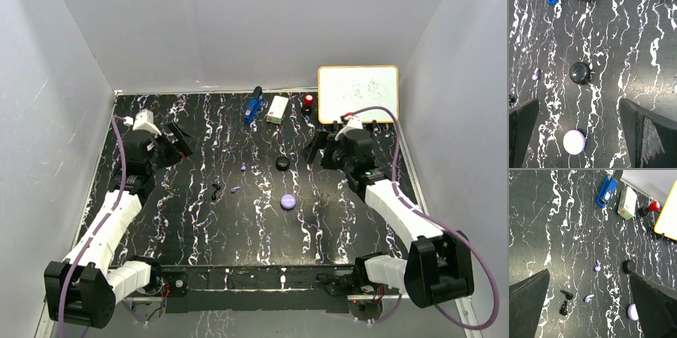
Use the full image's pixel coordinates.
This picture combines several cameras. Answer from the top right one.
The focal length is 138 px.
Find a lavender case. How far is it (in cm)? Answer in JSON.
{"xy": [574, 141], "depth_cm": 28.2}
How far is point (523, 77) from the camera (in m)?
0.397
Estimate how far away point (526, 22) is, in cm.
42.3
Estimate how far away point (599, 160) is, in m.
0.275
